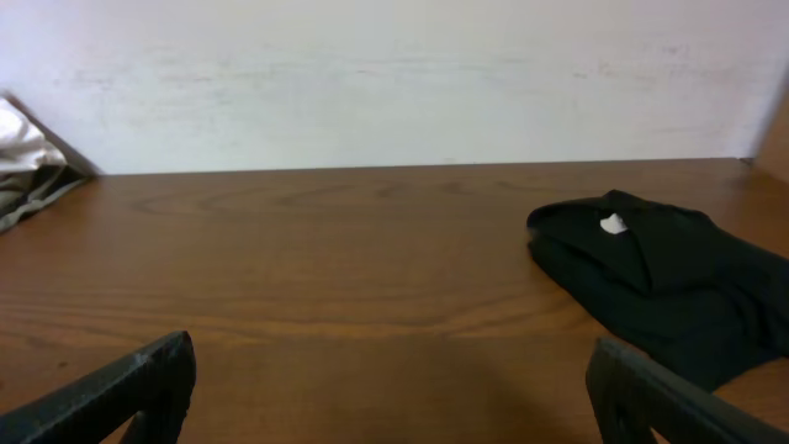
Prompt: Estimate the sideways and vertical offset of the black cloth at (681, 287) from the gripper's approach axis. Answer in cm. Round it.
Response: Right: 21 centimetres, down: 9 centimetres.

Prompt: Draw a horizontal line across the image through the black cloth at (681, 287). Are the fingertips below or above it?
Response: Below.

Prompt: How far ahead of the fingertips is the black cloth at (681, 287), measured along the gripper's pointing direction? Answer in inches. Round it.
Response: About 7 inches.

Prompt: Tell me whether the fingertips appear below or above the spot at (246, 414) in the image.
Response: Above.

